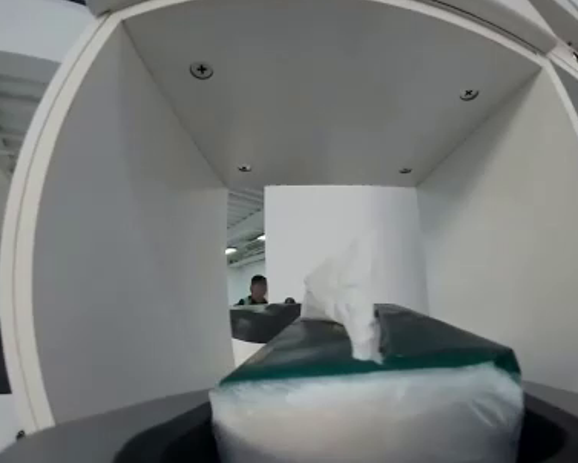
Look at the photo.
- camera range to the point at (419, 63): 0.121 m.
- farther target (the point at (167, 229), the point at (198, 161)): The point at (198, 161).
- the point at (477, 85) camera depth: 0.121 m.
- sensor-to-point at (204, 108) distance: 0.176 m.
